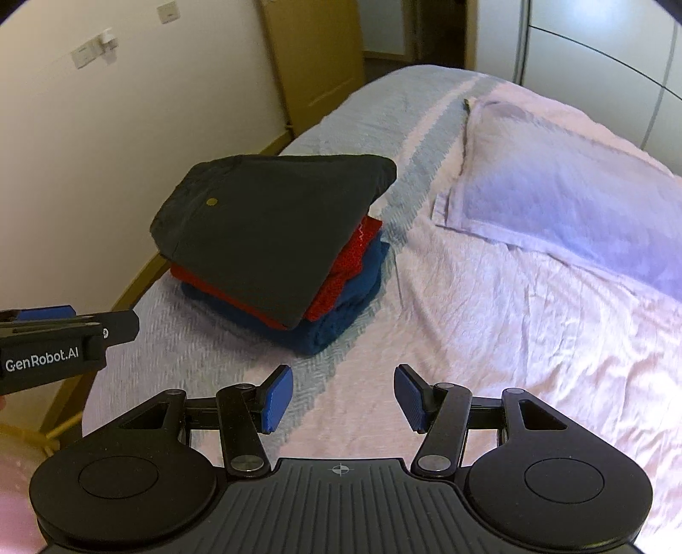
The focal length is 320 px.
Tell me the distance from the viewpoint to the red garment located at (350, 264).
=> 40.0 cm
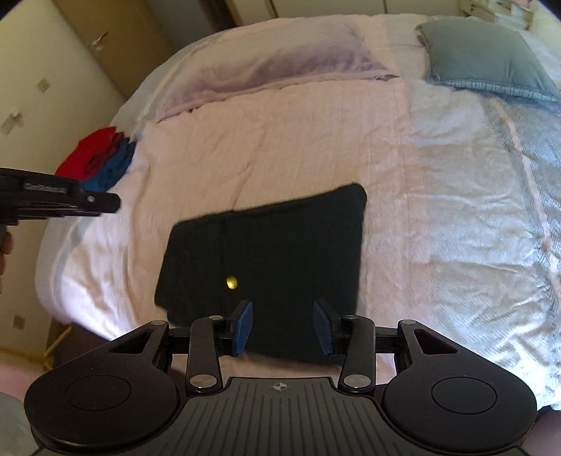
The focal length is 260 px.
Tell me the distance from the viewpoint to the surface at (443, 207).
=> 33.9 cm
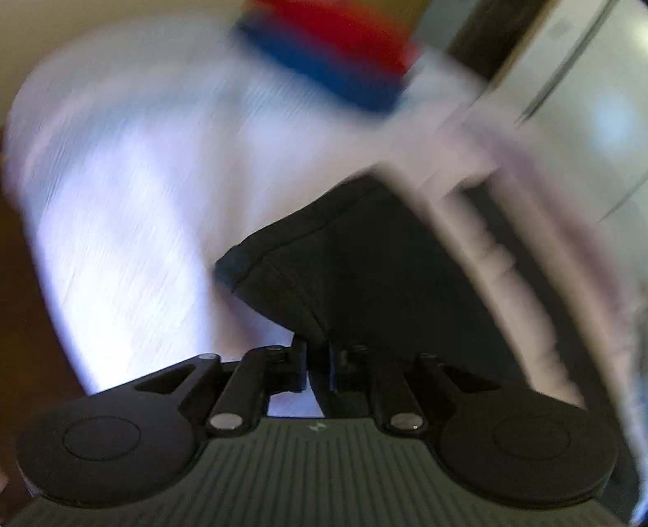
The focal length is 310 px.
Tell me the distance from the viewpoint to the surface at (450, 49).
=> 184.8 cm
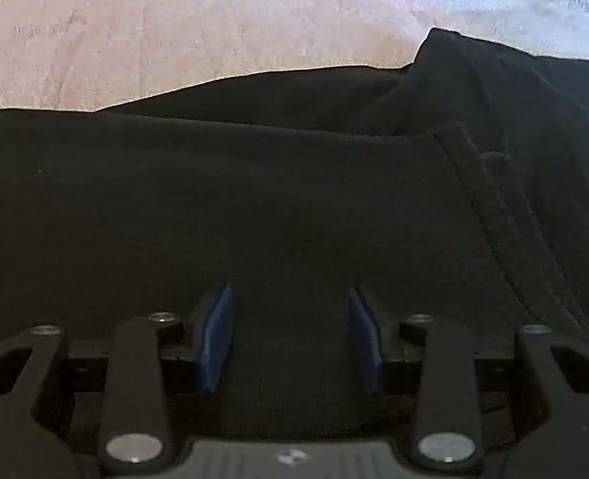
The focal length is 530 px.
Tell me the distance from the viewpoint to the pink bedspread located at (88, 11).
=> 36.6 cm
